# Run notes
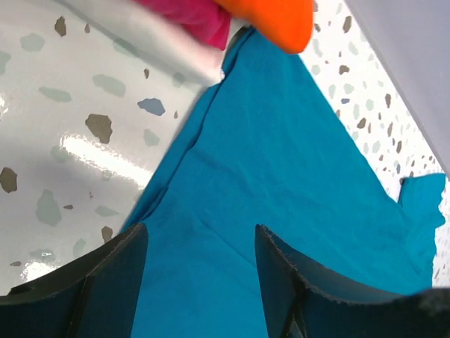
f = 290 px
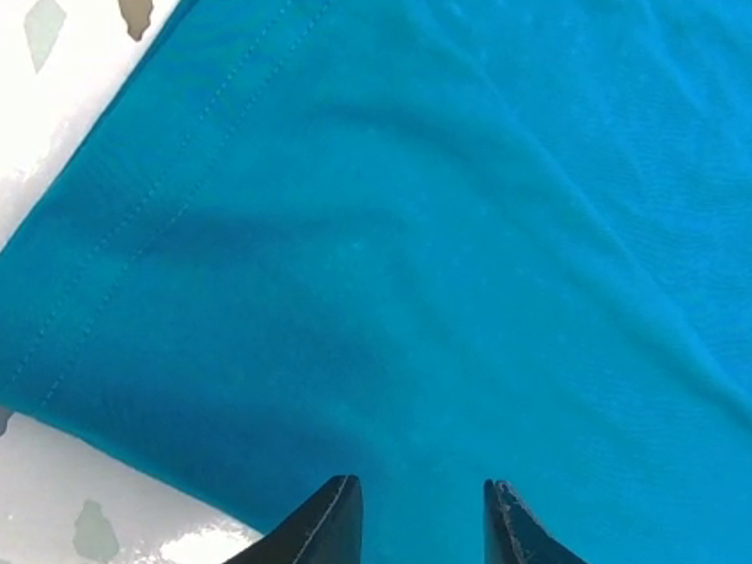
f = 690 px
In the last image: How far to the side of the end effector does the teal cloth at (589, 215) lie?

right by 4.9 cm

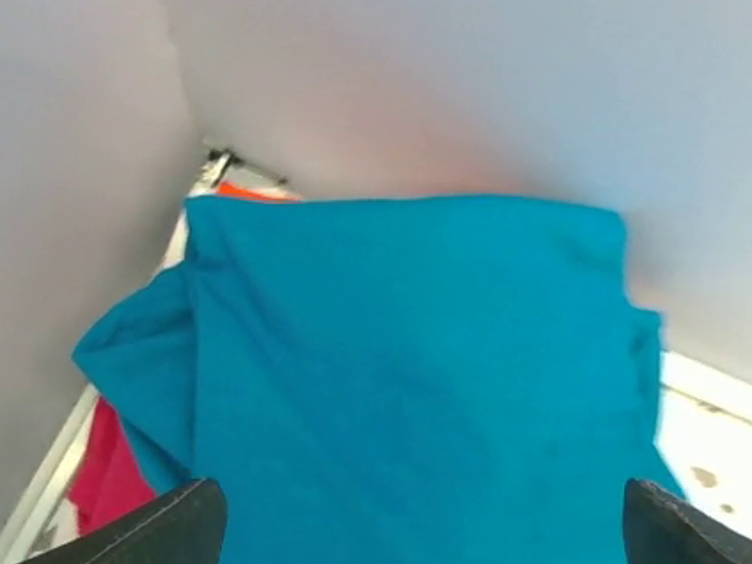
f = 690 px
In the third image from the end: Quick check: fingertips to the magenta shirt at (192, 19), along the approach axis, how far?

9.6 cm

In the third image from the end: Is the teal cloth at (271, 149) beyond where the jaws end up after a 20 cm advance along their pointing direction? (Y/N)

N

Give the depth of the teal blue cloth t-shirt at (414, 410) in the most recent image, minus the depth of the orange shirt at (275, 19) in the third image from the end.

13.5 cm

